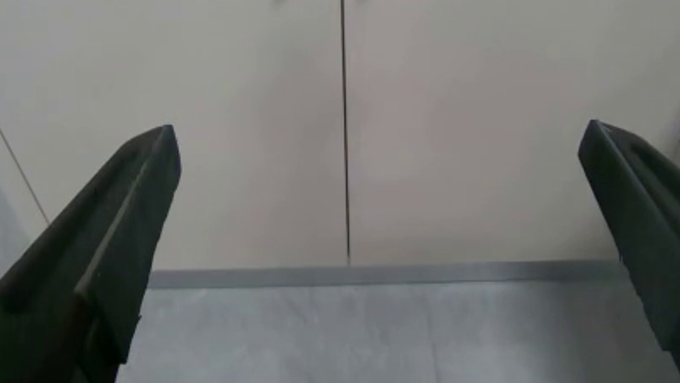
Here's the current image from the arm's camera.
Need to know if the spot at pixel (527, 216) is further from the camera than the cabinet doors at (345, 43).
Yep.

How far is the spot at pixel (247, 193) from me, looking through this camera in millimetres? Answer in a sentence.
The spot at pixel (247, 193) sits about 728mm away.

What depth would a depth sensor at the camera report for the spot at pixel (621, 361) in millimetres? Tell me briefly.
841mm from the camera.

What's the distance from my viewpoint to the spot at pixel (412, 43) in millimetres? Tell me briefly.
Maybe 576mm.

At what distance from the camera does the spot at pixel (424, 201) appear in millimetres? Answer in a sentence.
It's roughly 743mm from the lens.

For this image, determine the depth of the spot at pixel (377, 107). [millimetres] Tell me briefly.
Roughly 634mm.

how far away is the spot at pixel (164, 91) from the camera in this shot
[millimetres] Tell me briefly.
Approximately 616mm.

